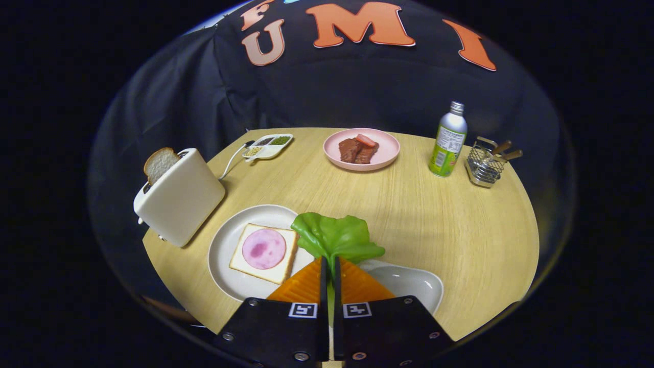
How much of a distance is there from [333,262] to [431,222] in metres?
0.214

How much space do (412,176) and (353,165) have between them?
0.135 m

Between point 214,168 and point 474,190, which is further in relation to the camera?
point 214,168

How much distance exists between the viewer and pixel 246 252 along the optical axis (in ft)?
0.730

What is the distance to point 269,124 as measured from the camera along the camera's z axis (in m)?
0.956

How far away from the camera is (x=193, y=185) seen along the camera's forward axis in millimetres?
271

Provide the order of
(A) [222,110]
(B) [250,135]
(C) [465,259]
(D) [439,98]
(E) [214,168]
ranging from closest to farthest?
1. (C) [465,259]
2. (D) [439,98]
3. (E) [214,168]
4. (B) [250,135]
5. (A) [222,110]

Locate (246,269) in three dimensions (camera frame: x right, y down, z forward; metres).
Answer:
(-0.128, 0.136, 0.203)

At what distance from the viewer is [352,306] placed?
0.205 ft

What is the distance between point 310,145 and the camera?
1.648 feet

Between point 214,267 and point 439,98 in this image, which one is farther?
point 439,98

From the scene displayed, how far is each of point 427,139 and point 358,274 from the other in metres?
0.527

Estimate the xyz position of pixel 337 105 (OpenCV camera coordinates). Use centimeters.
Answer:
(2.8, -42.0, 63.5)

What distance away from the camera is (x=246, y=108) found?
2.886 ft

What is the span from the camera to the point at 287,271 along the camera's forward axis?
0.204 m

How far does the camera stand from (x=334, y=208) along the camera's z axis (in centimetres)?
31.1

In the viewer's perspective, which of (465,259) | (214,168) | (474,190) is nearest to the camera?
(465,259)

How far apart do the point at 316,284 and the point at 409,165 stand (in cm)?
36.6

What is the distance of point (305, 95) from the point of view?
659 millimetres

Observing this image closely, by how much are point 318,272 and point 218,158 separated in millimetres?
693

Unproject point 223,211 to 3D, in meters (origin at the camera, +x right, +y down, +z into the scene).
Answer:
(-0.260, 0.058, 0.341)

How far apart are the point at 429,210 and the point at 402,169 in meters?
0.135

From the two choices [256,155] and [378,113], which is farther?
[378,113]
